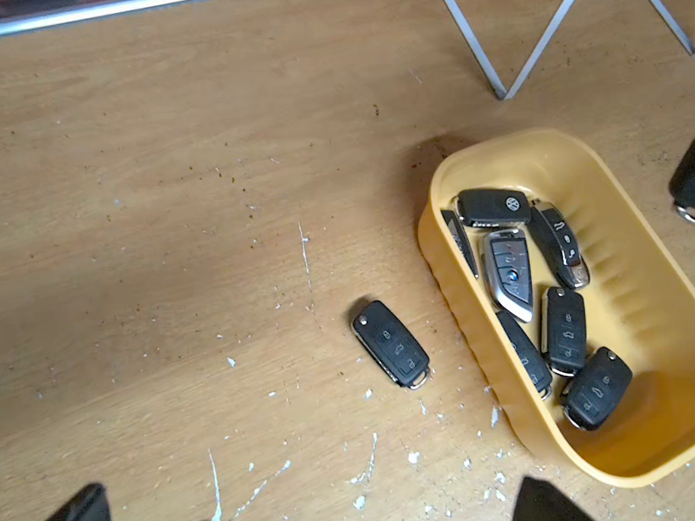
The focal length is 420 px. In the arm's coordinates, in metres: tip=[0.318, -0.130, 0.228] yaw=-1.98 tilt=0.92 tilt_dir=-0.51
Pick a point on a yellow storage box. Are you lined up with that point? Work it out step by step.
Yellow storage box: at (655, 298)
Where the gripper would land if lowered vertically: (267, 483)
Offset right in the picture ≈ 0.302 m
Offset up in the picture ≈ 0.123 m
Picture right, in the arm's axes = (cos(yaw), sin(yaw)) = (cos(-1.98), sin(-1.98)) = (-0.398, -0.917)
Picture up, in the arm's axes = (-sin(yaw), cos(yaw)) = (0.917, -0.398)
Move = offset right × picture right + offset up × picture up = 0.302 × (-0.398, -0.917) + 0.123 × (0.917, -0.398) = (-0.007, -0.326) m
Target = tip + move = (0.318, -0.130) + (-0.007, -0.326) = (0.311, -0.456) m
Distance to move = √((-0.007)² + (-0.326)²) = 0.326 m
Lined up (within 0.02 m)? 0.326 ≥ 0.02, so no
